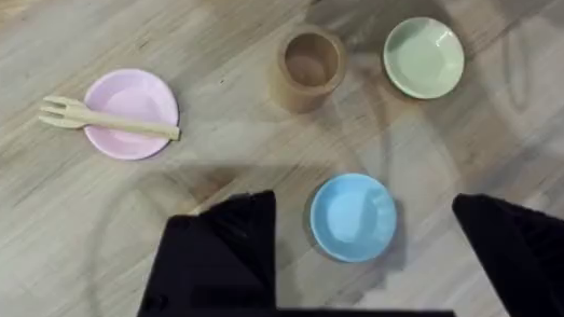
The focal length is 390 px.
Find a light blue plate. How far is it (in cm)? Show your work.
Location: (352, 217)
Edges: (308, 218), (396, 218)
Apparent size = 396 - 308 = 88 px
True size ≈ 8.0 cm
Depth = focal length · true size / apparent size = 390 · 8.0 / 88 = 35.5 cm
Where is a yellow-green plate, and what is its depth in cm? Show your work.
Location: (425, 57)
Edges: (382, 58), (464, 58)
Apparent size = 464 - 382 = 82 px
True size ≈ 8.1 cm
Depth = focal length · true size / apparent size = 390 · 8.1 / 82 = 38.5 cm
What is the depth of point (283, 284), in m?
0.349
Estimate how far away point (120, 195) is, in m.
0.339
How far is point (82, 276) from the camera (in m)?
0.329
